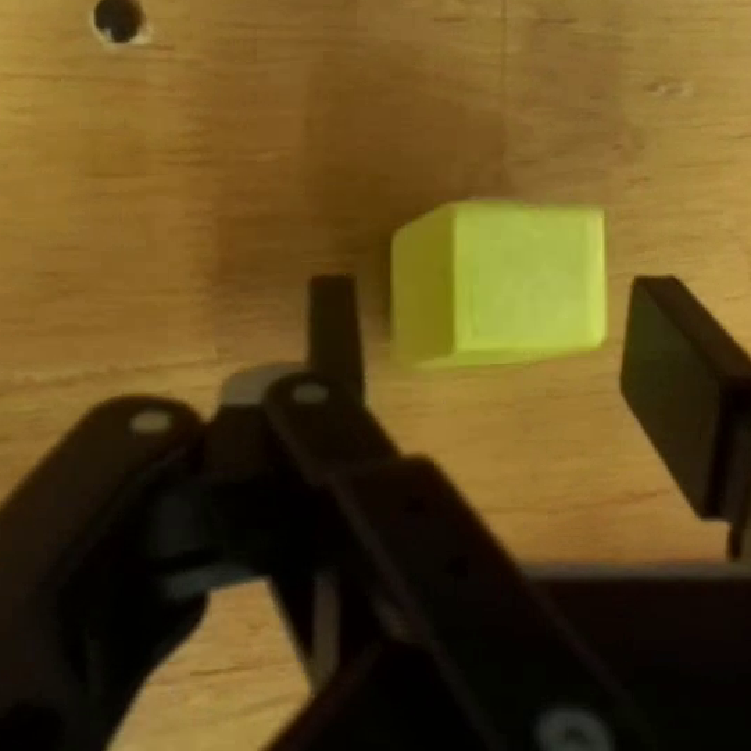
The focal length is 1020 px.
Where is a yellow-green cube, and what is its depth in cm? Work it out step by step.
Location: (503, 285)
Endpoints: (390, 283), (607, 283)
Size in the image = 607 - 390 = 217 px
Real size ~ 4.3 cm
Depth = focal length * real size / size in the image = 1020 * 4.3 / 217 = 20.2 cm
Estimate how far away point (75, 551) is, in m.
0.095
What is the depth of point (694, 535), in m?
0.254
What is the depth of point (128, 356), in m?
0.206
